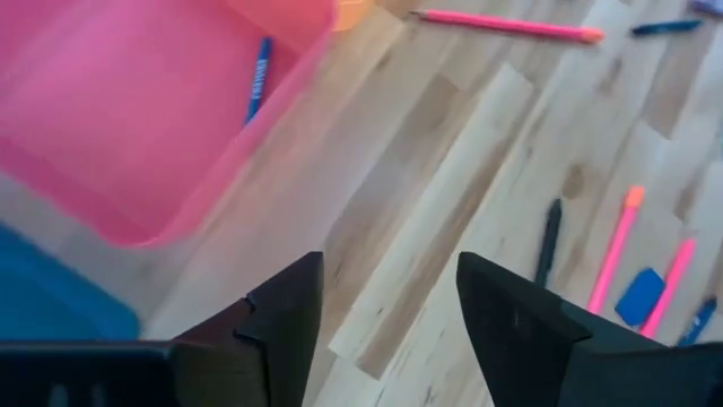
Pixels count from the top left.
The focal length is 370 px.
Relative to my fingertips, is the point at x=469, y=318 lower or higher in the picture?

Lower.

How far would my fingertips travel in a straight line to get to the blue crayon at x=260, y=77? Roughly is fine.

Approximately 21cm.

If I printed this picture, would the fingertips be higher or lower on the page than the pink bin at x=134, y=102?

Lower.

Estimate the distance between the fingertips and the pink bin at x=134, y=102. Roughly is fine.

Approximately 24cm.

